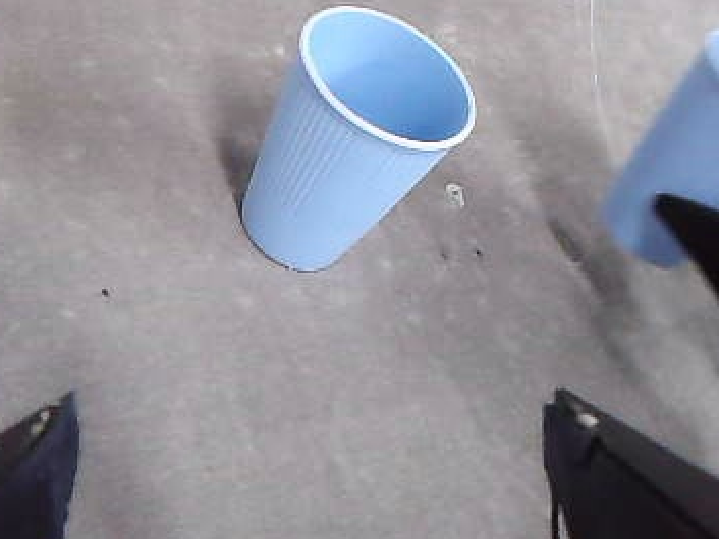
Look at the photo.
Q: What's the distance to the surface at x=271, y=204 from the camera position (centimeters)?
A: 42.2 centimetres.
Q: What's the distance to the surface at x=534, y=531 from the camera position (centimeters)?
A: 42.1 centimetres.
Q: What's the distance to the surface at x=123, y=68 from the camera position (centimeters)?
A: 47.9 centimetres.
Q: What's the distance to the surface at x=86, y=338 from the camera position (centimeters)?
A: 37.5 centimetres.
Q: What's the distance to the surface at x=314, y=285 from the camera position (centimeters)?
A: 44.8 centimetres.
Q: What's the distance to the surface at x=335, y=424 from the camera position (centimeters)?
A: 40.5 centimetres.
